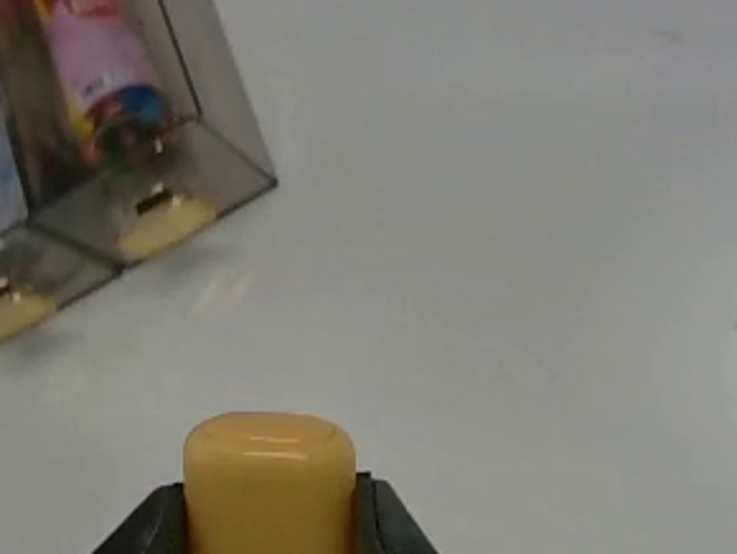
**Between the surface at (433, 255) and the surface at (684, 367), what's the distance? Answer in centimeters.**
around 9.8 centimeters

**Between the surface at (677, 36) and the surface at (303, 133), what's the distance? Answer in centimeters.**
around 14.4 centimeters

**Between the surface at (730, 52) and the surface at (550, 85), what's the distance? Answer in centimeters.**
around 6.1 centimeters

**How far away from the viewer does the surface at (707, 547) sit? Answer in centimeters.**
around 31.0 centimeters

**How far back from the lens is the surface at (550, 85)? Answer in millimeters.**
around 377 millimeters

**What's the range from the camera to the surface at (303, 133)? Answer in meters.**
around 0.412 meters

